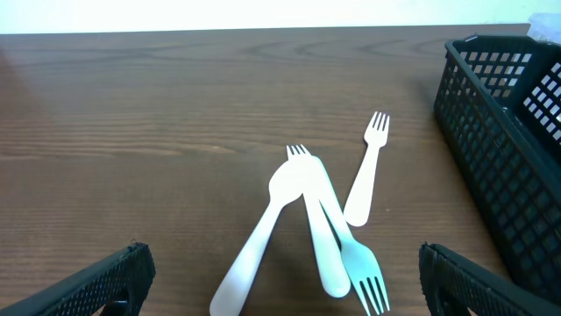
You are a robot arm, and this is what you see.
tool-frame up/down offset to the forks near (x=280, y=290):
Down: 11cm.
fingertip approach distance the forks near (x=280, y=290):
8cm.
